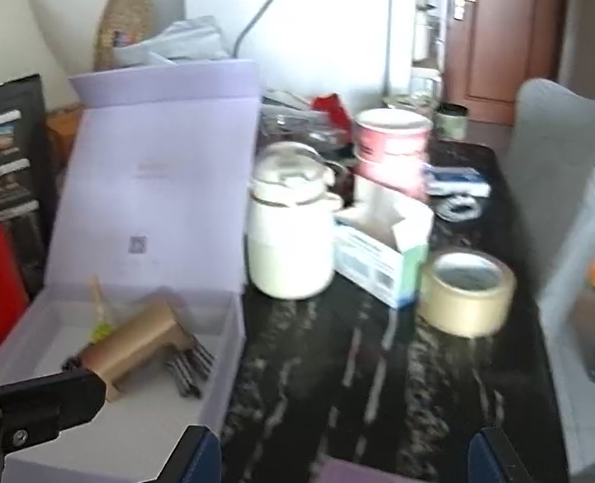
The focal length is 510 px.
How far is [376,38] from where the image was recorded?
1.016 metres

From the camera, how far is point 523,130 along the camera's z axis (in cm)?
84.0

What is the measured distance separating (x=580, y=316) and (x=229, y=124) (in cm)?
162.6

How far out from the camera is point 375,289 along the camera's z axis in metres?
0.567

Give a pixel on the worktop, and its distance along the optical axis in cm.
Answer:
[356, 382], 45.6 cm

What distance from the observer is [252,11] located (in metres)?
1.025

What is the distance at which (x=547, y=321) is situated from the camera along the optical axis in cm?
60.1

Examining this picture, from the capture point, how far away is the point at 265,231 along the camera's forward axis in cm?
52.3

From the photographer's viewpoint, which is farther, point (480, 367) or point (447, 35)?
point (447, 35)

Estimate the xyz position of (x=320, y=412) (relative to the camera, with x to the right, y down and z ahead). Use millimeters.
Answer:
(19, 149, 424)

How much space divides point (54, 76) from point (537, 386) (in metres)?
0.773

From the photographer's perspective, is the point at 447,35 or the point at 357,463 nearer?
the point at 357,463

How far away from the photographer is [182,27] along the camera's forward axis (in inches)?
26.00

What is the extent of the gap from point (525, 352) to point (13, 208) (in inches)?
22.58

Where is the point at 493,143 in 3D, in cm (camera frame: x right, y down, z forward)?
(135.4, -71.4, 334.3)

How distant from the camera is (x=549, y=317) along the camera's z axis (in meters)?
0.596

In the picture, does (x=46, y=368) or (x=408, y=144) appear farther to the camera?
(x=408, y=144)

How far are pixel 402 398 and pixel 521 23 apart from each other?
3.786 meters
